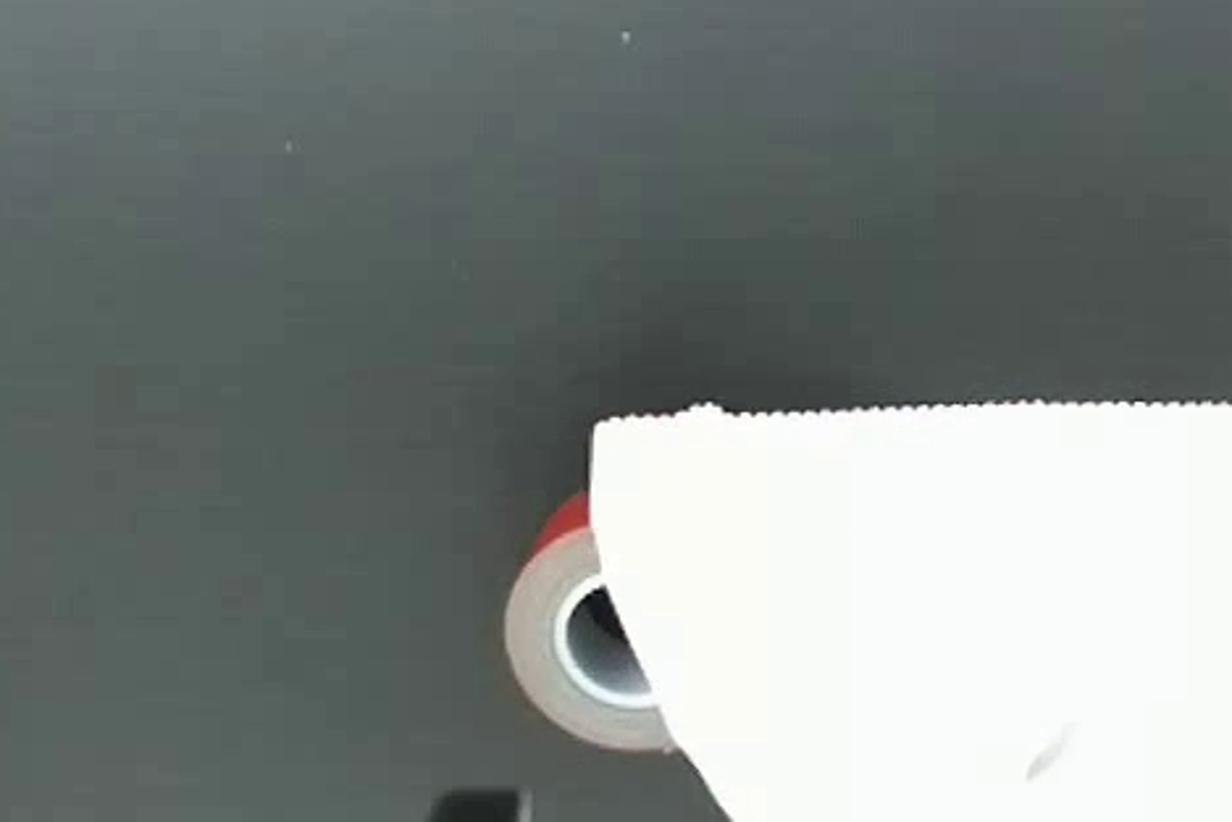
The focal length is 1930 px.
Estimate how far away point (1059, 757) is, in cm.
41.8
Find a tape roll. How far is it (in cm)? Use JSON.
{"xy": [571, 660], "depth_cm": 40.0}
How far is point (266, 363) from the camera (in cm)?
40.0
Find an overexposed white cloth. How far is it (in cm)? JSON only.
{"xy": [991, 628], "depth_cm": 40.7}
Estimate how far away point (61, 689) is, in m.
0.44
